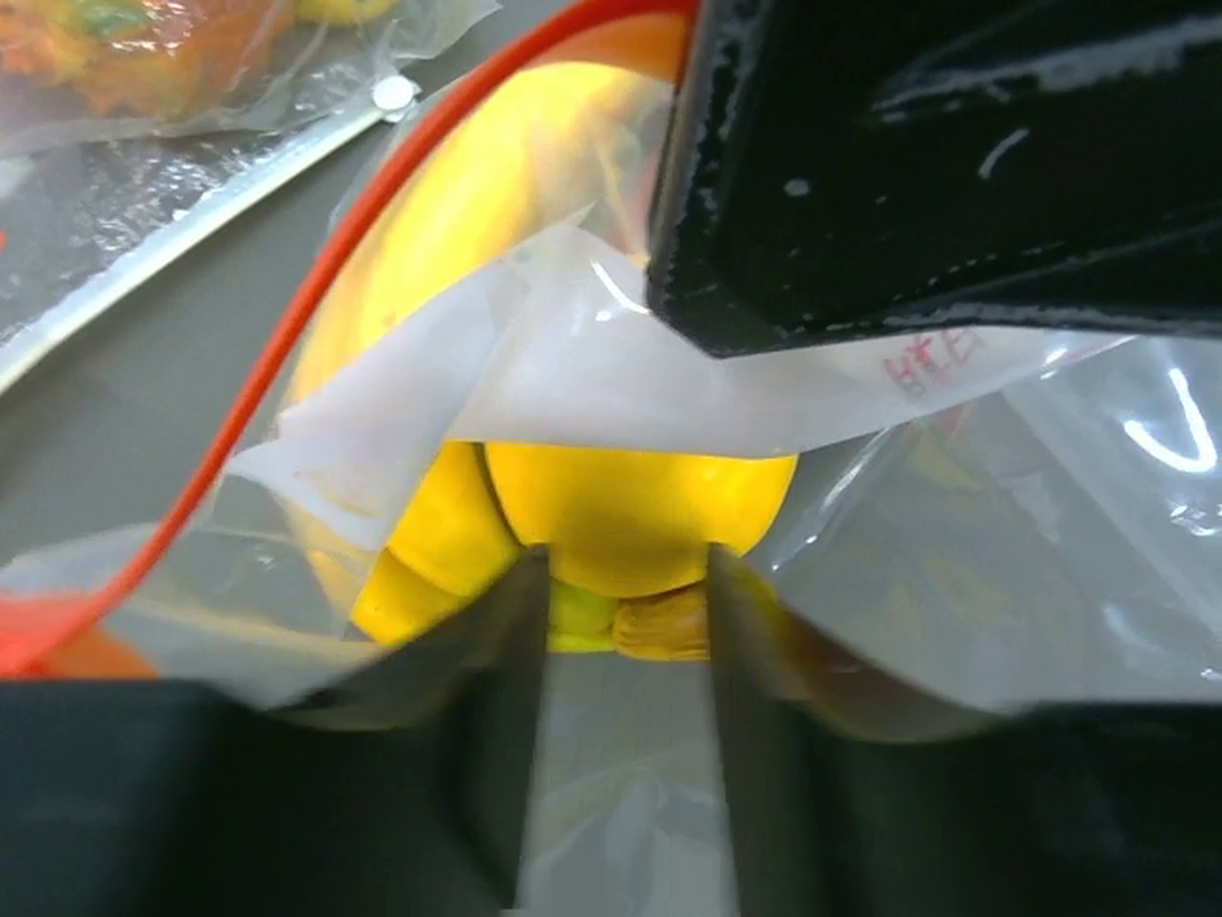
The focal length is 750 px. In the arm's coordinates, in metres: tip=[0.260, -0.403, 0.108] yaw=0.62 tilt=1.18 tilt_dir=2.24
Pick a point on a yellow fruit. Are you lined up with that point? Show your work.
Yellow fruit: pixel (631, 520)
Where the gripper would land if lowered vertically: (625, 555)
Offset right in the picture ≈ 0.003 m
Offset up in the picture ≈ 0.005 m
Picture right, in the arm's axes = (cos(yaw), sin(yaw)) = (cos(0.62), sin(0.62)) = (0.814, 0.581)
Picture up, in the arm's axes = (-sin(yaw), cos(yaw)) = (-0.581, 0.814)
Move = offset right × picture right + offset up × picture up = 0.003 × (0.814, 0.581) + 0.005 × (-0.581, 0.814) = (0.000, 0.006) m
New position = tip + move = (0.260, -0.403) + (0.000, 0.006) = (0.260, -0.397) m
Length of the move = √(0.000² + 0.006²) = 0.006 m
Lined up (within 0.02 m)? 0.006 < 0.02, so yes
